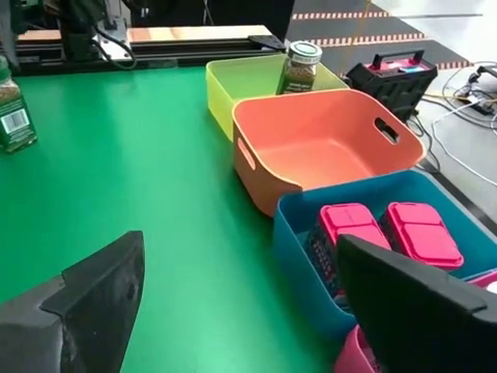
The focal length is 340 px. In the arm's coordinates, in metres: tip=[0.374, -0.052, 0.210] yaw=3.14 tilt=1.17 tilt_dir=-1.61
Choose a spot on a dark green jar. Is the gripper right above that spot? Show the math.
Dark green jar: pixel (0, 102)
Where the gripper would land: below the picture
Error right in the picture ≈ -0.242 m
Error up in the picture ≈ 0.274 m
Picture right, in the arm's axes = (cos(yaw), sin(yaw)) = (cos(3.14), sin(3.14)) = (-1.000, 0.002)
Picture up, in the arm's axes = (-sin(yaw), cos(yaw)) = (-0.002, -1.000)
Move = error right × picture right + error up × picture up = -0.242 × (-1.000, 0.002) + 0.274 × (-0.002, -1.000) = (0.241, -0.274) m
Target = tip + move = (0.374, -0.052) + (0.241, -0.274) = (0.615, -0.326) m
Length of the move = √(0.241² + (-0.274)²) = 0.365 m
Lined up (within 0.02 m)? 0.365 ≥ 0.02, so no
